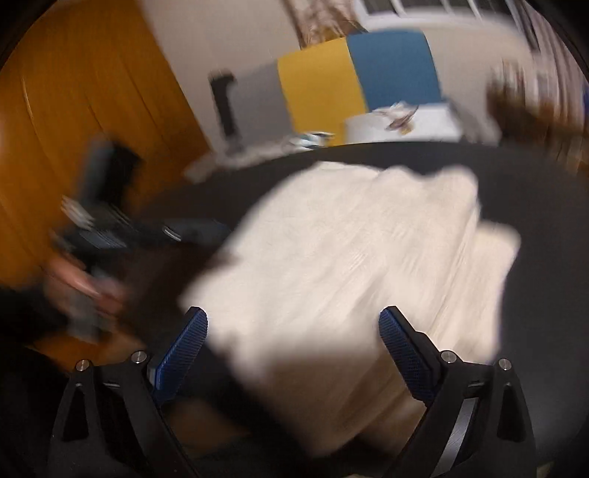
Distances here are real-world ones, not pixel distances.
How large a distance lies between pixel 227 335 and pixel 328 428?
4.18 inches

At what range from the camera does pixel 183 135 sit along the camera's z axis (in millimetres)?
1432

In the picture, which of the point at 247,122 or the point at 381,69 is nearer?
the point at 381,69

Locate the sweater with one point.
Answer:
[350,265]

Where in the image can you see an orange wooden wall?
(72, 121)

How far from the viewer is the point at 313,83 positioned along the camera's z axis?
904 millimetres

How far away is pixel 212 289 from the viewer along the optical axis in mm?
206

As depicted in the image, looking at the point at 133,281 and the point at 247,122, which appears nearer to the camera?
the point at 133,281

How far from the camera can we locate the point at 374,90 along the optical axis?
2.675 feet

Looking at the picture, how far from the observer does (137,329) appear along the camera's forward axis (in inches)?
7.57

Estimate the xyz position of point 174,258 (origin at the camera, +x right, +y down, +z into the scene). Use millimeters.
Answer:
(-152, 23, 261)

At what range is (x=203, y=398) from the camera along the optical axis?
132 millimetres

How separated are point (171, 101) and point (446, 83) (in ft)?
5.526

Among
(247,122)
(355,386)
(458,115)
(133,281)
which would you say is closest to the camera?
(355,386)

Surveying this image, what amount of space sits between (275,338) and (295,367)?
2.7 centimetres

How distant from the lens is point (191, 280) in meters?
0.223

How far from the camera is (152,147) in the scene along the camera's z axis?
48.19 inches

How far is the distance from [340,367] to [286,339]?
0.145 feet

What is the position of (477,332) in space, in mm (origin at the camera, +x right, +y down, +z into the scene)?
(123, 62, 106)
